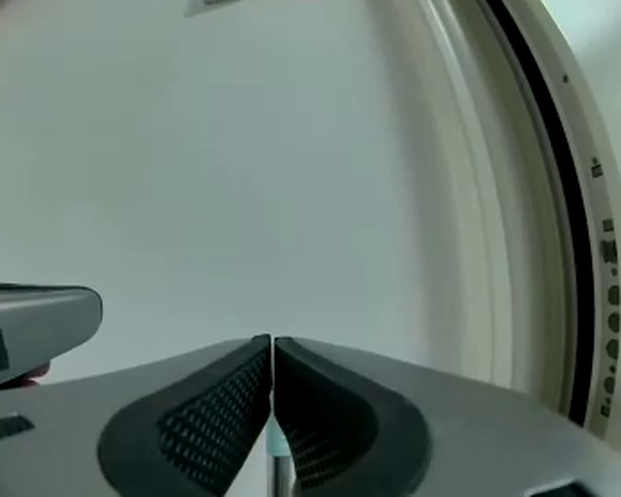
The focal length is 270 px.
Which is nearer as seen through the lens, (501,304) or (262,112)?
(501,304)

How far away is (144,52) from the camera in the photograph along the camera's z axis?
29.3 centimetres

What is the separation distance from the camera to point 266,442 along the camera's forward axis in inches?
9.57

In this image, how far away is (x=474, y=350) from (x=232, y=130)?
329mm

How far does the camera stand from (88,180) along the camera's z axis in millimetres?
287

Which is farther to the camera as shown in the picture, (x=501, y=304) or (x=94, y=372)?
(x=94, y=372)

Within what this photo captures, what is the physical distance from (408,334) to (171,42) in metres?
0.474

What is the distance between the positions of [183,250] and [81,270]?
0.162 metres

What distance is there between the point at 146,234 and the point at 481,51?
0.446 meters

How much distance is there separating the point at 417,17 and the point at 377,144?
17.4 centimetres

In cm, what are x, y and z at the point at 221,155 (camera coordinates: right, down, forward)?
(-9.6, -10.0, 27.1)

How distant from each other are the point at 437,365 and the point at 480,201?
0.152 meters

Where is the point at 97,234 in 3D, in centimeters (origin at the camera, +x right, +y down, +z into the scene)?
(-26.5, -0.9, 28.0)

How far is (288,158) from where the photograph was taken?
26.5 centimetres

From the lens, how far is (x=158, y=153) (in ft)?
0.912

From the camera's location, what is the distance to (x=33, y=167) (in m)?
0.304

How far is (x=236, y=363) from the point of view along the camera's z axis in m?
0.089

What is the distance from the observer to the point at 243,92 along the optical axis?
0.273 m

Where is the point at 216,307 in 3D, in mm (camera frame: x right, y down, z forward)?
(-92, 61, 262)

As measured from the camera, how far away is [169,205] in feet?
0.894

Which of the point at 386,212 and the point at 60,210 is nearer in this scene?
the point at 386,212
